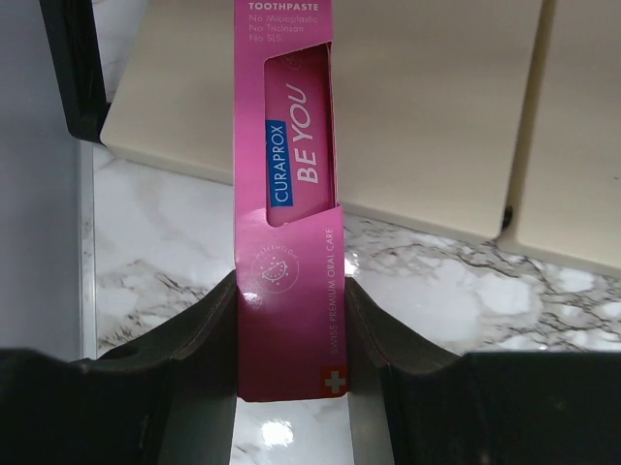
How far away from the viewer does pixel [177, 279] sit?
[A] 4.7 cm
[B] 23.2 cm
[C] 13.6 cm
[D] 8.0 cm
B
Please determine how far apart pixel [568, 185] and pixel [91, 262] are.
[A] 14.6 cm
[B] 28.4 cm
B
Pixel [510, 228] — depth?
[A] 11.1 cm
[B] 20.8 cm
[C] 39.1 cm
B
Looking at this photo, what's the depth of pixel [541, 71]?
[A] 21.7 cm
[B] 40.7 cm
[C] 11.6 cm
A
Assess if pixel [568, 185] is at a larger distance from the camera than pixel [290, 321].
[A] No
[B] Yes
B
Camera distance of pixel [91, 262]?
[A] 23.5 cm
[B] 13.8 cm
A
How much is the distance from pixel [177, 279] to pixel [541, 71]?
[A] 45.3 cm
[B] 24.8 cm
B
Give me the direct distance from pixel [290, 321] to pixel [40, 280].
[A] 18.1 cm
[B] 10.3 cm
A
